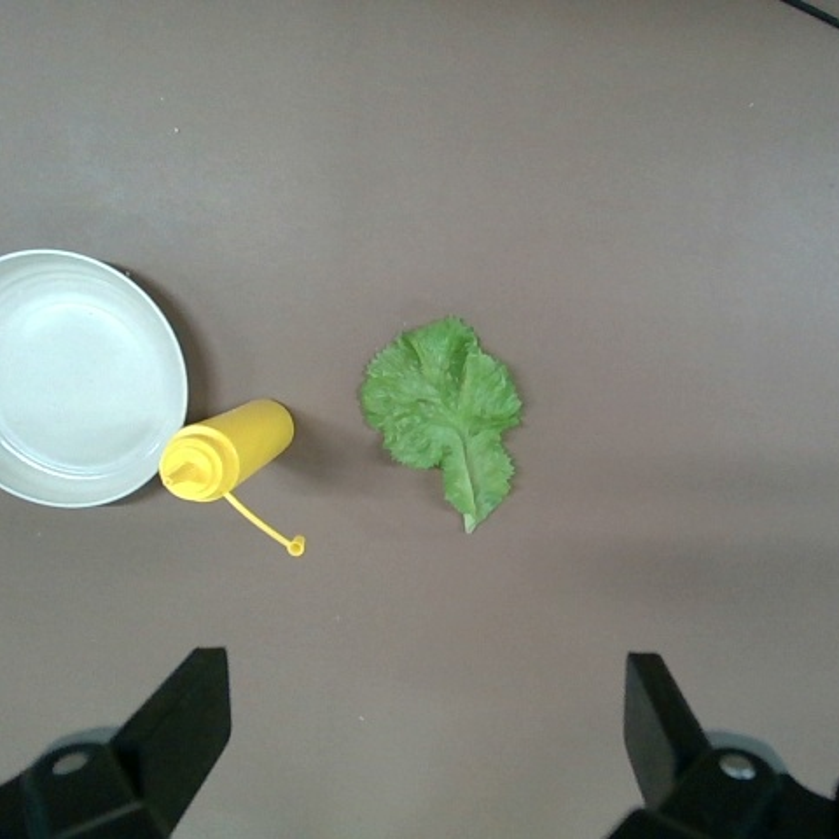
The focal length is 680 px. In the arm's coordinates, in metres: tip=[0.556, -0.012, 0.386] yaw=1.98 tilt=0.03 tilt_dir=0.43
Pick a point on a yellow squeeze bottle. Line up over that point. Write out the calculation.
Yellow squeeze bottle: pixel (222, 450)
Going straight down, the gripper lands at: (459, 430)
Offset right in the picture ≈ -0.139 m
Offset up in the picture ≈ 0.009 m, ignoring height (the point only appears below the landing spot because of the viewpoint)
Picture right, in the arm's axes = (cos(yaw), sin(yaw)) = (cos(1.98), sin(1.98)) = (-0.398, 0.917)
Picture up, in the arm's axes = (-sin(yaw), cos(yaw)) = (-0.917, -0.398)
Move = offset right × picture right + offset up × picture up = -0.139 × (-0.398, 0.917) + 0.009 × (-0.917, -0.398) = (0.047, -0.131) m
Target = tip + move = (0.556, -0.012) + (0.047, -0.131) = (0.603, -0.143) m
Distance to move = √(0.047² + (-0.131)²) = 0.139 m
Lined up already (within 0.02 m)? 0.139 ≥ 0.02, so no
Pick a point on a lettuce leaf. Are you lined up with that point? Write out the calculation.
Lettuce leaf: pixel (441, 401)
Going straight down, the gripper lands at: (459, 430)
Offset right in the picture ≈ -0.013 m
Offset up in the picture ≈ 0.022 m
Picture right, in the arm's axes = (cos(yaw), sin(yaw)) = (cos(1.98), sin(1.98)) = (-0.398, 0.917)
Picture up, in the arm's axes = (-sin(yaw), cos(yaw)) = (-0.917, -0.398)
Move = offset right × picture right + offset up × picture up = -0.013 × (-0.398, 0.917) + 0.022 × (-0.917, -0.398) = (-0.015, -0.021) m
Target = tip + move = (0.556, -0.012) + (-0.015, -0.021) = (0.541, -0.033) m
Distance to move = √((-0.015)² + (-0.021)²) = 0.026 m
Lined up (within 0.02 m)? 0.026 ≥ 0.02, so no
